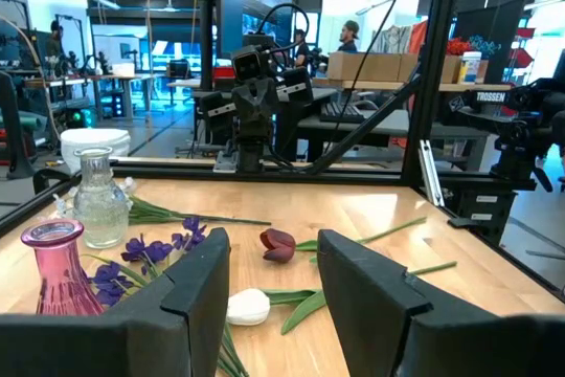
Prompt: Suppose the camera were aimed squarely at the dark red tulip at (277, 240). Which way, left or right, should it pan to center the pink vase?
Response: Left

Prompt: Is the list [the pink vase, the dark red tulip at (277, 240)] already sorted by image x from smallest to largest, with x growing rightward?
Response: Yes

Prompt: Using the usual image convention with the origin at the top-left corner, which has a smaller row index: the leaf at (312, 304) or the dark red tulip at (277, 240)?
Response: The dark red tulip

